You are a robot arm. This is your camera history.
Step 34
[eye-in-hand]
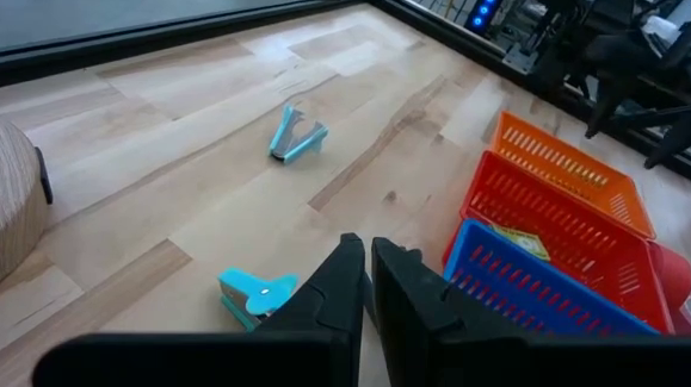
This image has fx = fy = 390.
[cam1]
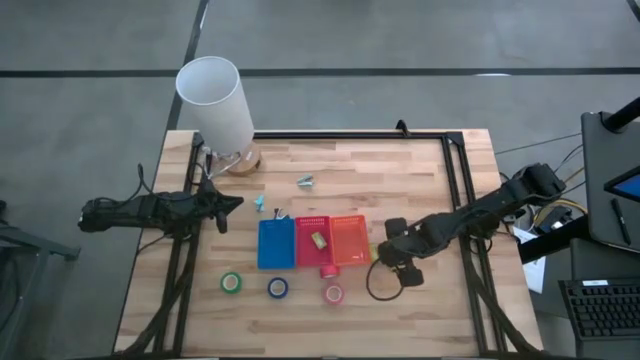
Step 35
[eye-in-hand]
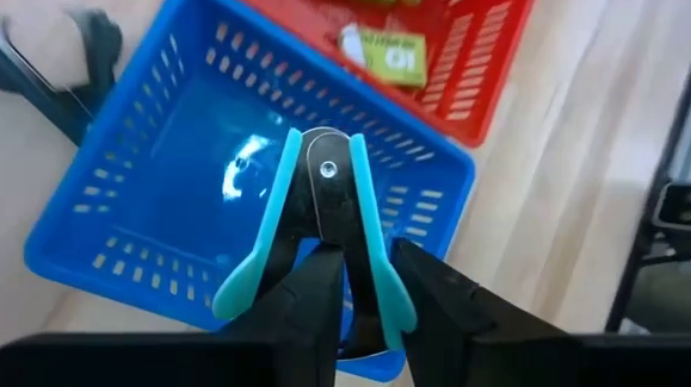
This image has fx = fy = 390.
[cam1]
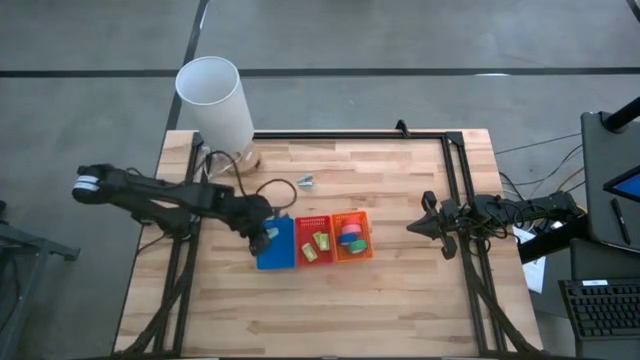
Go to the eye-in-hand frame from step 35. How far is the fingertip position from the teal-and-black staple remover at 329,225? It's 18 millimeters.
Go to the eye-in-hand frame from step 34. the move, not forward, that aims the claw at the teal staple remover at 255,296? Adjust 52 millimeters to the left and 73 millimeters down.
